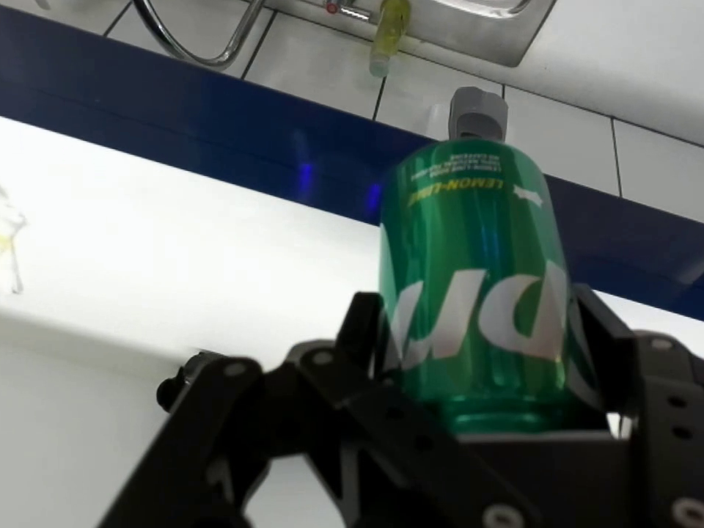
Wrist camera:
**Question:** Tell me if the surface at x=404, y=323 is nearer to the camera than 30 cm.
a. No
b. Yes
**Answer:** b.

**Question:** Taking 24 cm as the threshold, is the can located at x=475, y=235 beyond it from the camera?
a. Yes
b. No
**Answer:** b.

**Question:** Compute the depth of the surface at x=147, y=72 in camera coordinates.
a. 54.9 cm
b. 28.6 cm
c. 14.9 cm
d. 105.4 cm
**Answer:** b.

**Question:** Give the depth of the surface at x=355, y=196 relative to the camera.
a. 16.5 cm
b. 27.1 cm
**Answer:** b.

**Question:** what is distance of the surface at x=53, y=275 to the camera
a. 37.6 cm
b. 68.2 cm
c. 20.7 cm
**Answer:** a.

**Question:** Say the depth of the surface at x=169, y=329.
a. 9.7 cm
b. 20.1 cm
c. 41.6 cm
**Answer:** c.

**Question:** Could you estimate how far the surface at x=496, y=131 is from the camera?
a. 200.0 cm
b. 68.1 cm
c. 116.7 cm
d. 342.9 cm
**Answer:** b.

